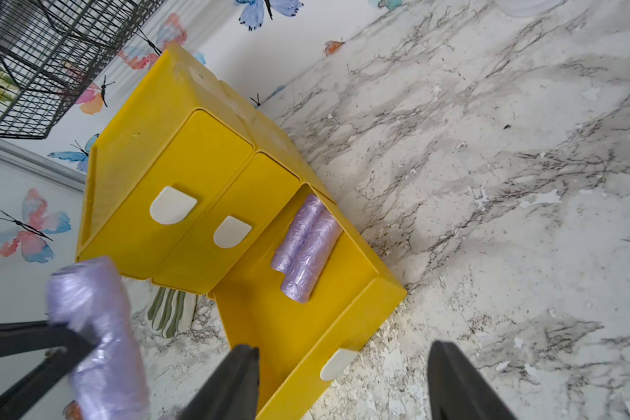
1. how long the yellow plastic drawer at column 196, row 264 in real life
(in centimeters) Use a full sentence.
In the real world, the longest dimension of the yellow plastic drawer at column 196, row 264 is about 18.2 centimeters.
